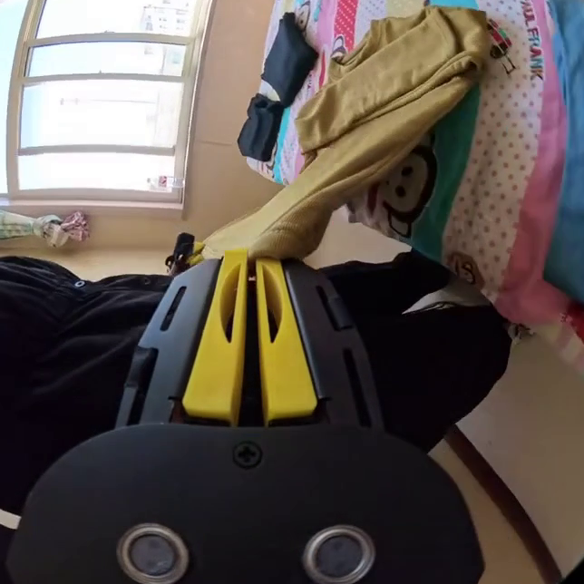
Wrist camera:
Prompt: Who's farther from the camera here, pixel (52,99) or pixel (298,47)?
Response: pixel (52,99)

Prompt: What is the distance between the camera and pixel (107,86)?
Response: 104.2 centimetres

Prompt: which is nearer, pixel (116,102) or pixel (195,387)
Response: pixel (195,387)

